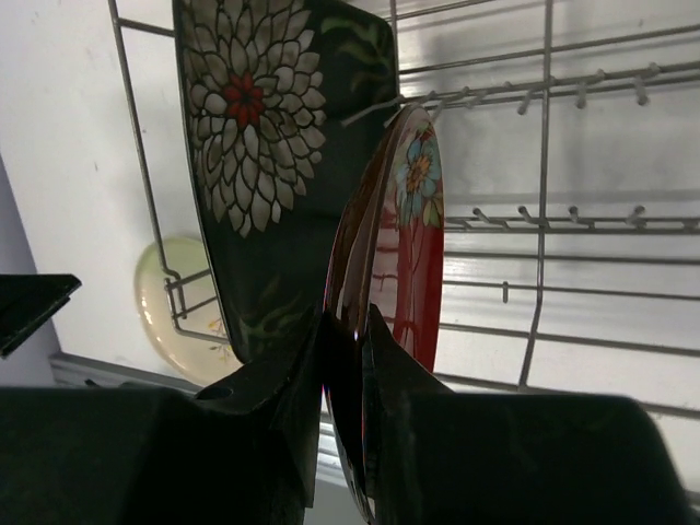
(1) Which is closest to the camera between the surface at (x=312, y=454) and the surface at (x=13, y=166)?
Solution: The surface at (x=312, y=454) is nearer.
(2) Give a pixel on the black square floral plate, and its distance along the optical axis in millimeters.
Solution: (x=268, y=131), 240 mm
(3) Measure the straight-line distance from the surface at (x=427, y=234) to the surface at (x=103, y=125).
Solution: I get 512 mm.
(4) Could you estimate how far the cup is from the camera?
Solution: This photo doesn't show any cup.
